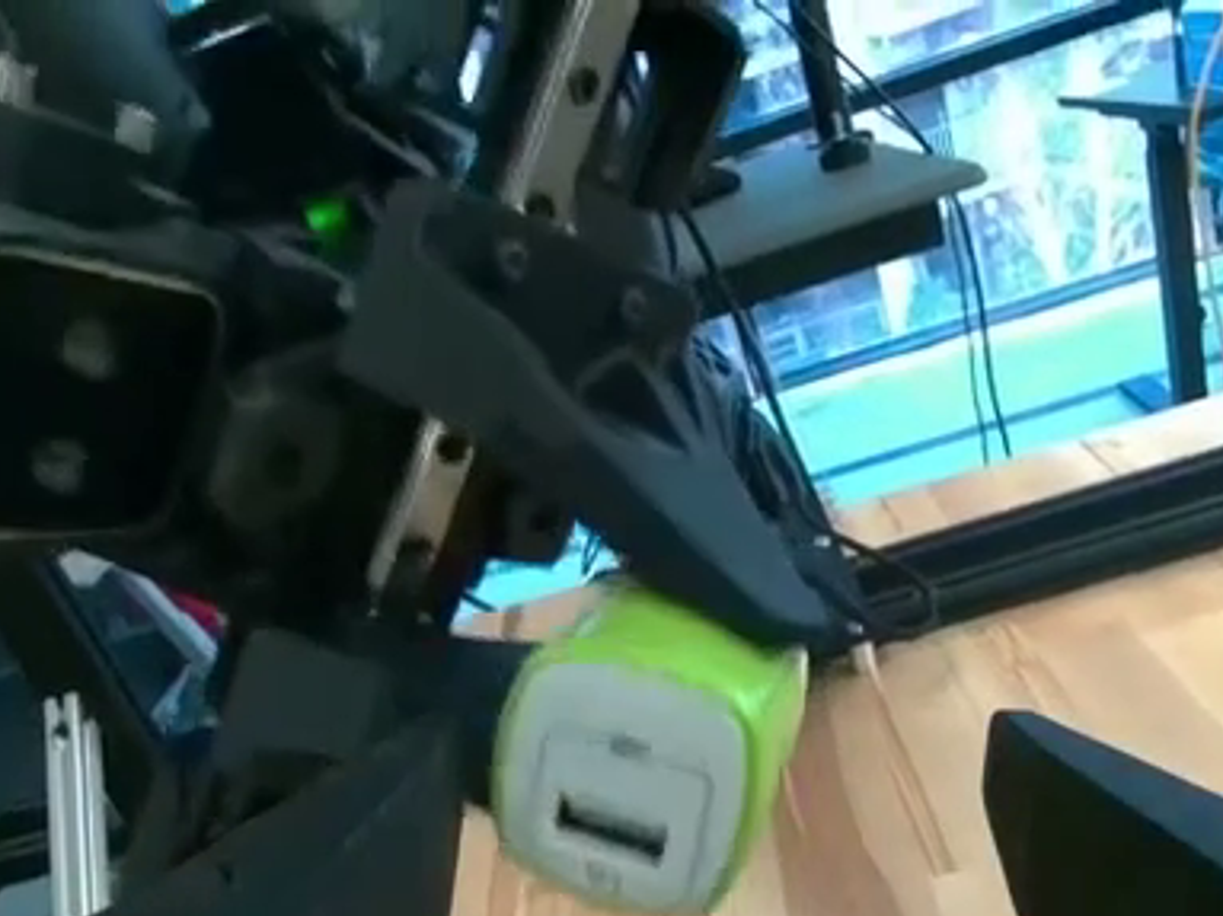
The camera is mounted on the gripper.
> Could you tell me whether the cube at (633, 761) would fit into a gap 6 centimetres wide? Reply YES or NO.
YES
